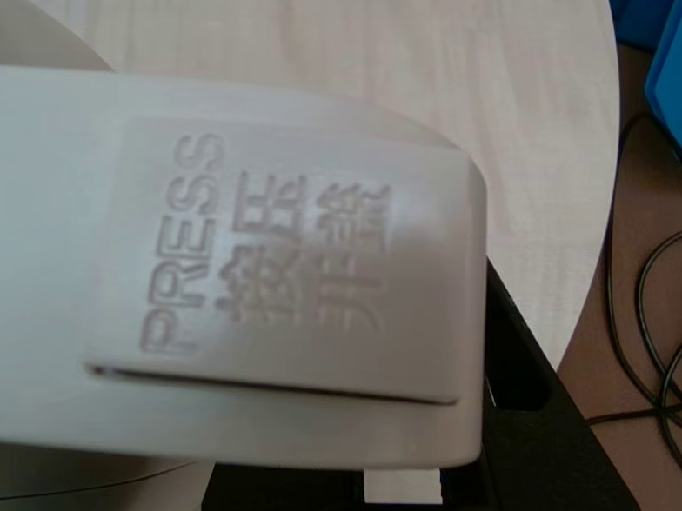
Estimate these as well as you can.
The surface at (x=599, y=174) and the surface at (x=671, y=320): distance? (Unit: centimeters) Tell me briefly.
The estimated distance from the surface at (x=671, y=320) to the surface at (x=599, y=174) is 35.3 centimeters.
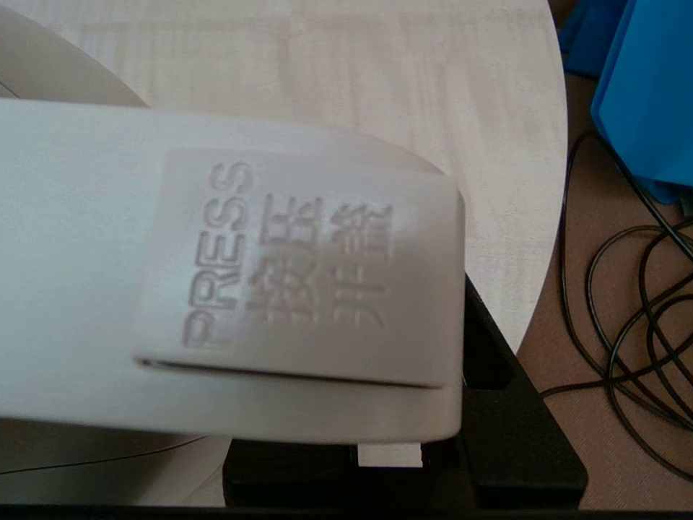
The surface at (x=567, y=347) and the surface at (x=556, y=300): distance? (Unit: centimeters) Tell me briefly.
The estimated distance from the surface at (x=556, y=300) to the surface at (x=567, y=347) is 5.1 centimeters.
